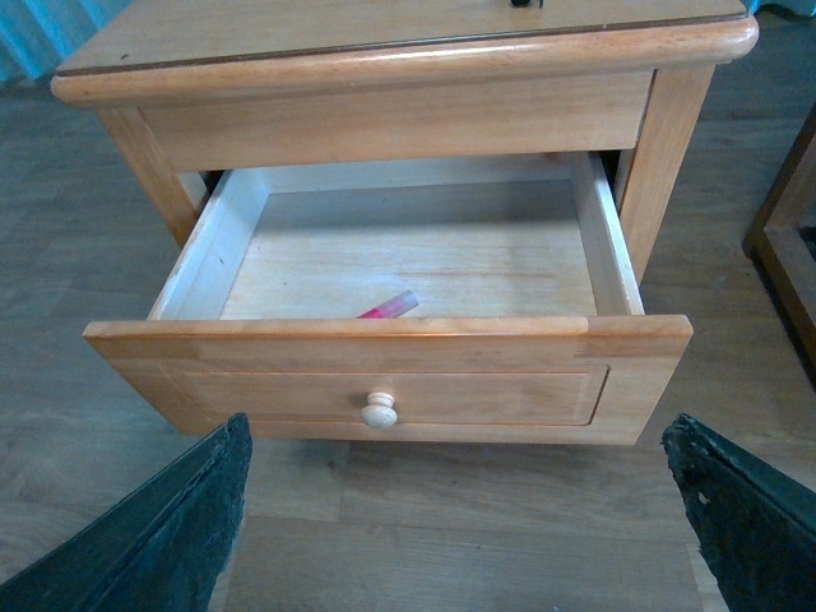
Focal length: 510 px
Q1. The pink marker at 389,306: how far in front of the fingers, along the direction the hand points in m?
A1. 0.32 m.

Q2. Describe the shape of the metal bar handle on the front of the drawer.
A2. It's a round knob, not a bar.

Q3. How far away is the open top drawer at 292,263 from the hand's fingertips in m?
A3. 0.43 m.

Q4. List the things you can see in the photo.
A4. A wooden table with an open drawer, a pink and clear tube-shaped item in the drawer, a small black object on the tabletop, part of a dark wooden piece at the right, a blue rippled surface at the top left, a wood-look floor and two dark gripper fingers are in view.

Q5. How far to the left or right of where the gripper is pointing is the pink marker at 389,306 in m?
A5. Left: 0.03 m.

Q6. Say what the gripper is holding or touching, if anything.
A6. The gripper isn't holding or touching anything.

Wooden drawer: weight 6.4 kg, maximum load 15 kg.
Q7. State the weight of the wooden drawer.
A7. The wooden drawer weighs 6.4 kg.

Q8. my fingertips and the round knob at 378,409: how far apart in m?
A8. 0.24 m.

